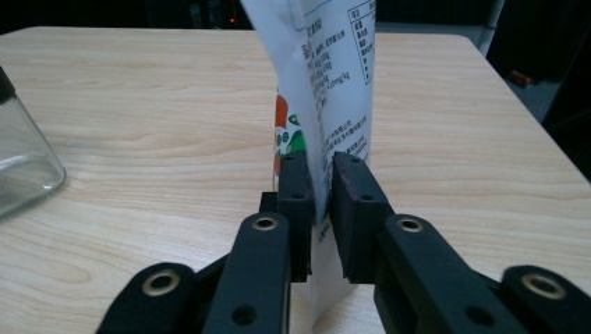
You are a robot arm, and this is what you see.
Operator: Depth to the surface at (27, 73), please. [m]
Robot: 0.394
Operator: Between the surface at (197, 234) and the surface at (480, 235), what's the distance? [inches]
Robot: 6.2
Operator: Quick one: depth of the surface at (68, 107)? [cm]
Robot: 30.9
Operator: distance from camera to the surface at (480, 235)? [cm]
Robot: 16.4
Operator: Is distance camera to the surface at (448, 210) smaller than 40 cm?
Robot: yes
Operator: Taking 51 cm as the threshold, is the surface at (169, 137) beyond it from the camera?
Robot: no
